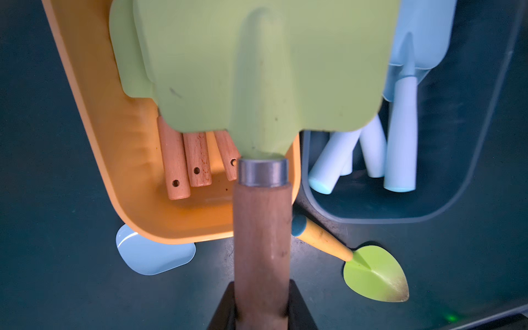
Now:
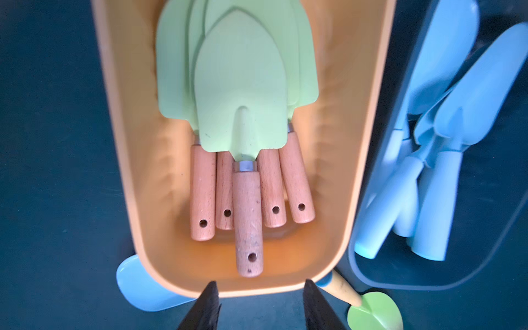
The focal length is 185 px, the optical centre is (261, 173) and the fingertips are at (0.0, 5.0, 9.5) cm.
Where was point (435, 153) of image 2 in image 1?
[393, 85]
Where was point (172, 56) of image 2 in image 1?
[124, 42]
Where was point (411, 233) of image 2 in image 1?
[382, 171]
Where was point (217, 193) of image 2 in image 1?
[186, 156]
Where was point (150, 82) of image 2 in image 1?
[111, 68]
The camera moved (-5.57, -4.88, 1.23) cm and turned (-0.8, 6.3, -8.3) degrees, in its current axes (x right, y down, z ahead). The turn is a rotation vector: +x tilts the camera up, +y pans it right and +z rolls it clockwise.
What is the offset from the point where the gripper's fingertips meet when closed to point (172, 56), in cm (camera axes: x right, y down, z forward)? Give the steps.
In image 1: (124, 42)
Lens distortion: small
Corrected for the turn = (124, 42) rotated by (0.8, -6.3, 8.3) degrees = (111, 4)
Parallax in x = 111 - 172 = -61 px
Pixels from centre = 111 - 261 = -150 px
Depth = (focal length * move right - pixels from centre * move ahead) / parallax = (185 * (-5.57) - (-150) * 1.23) / (-61) = (-1030.45 - (-184.5)) / (-61) = -845.95 / (-61) = 13.9 cm
Right of the camera ~ -6.7 cm
Down from the camera ~ -8.3 cm
From the fingertips = (right, down, depth) - fingertips = (-6.7, -8.3, 13.9) - (0.0, 5.0, 9.5) = (-6.7, -13.3, 4.4) cm
Between the fingers? no
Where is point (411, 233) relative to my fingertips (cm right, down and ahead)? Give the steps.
In image 1: (382, 171)
Lens distortion: small
Corrected for the turn = (382, 171) rotated by (0.8, -6.3, 8.3) degrees = (354, 184)
Parallax in x = 354 - 411 = -57 px
Pixels from centre = 354 - 261 = 93 px
Depth = (focal length * move right - pixels from centre * move ahead) / parallax = (185 * (-5.57) - 93 * 1.23) / (-57) = (-1030.45 - 114.39) / (-57) = -1144.84 / (-57) = 20.1 cm
Right of the camera ~ 16.5 cm
Down from the camera ~ 6.0 cm
From the fingertips = (right, down, depth) - fingertips = (16.5, 6.0, 20.1) - (0.0, 5.0, 9.5) = (16.5, 1.0, 10.6) cm
Between the fingers? no
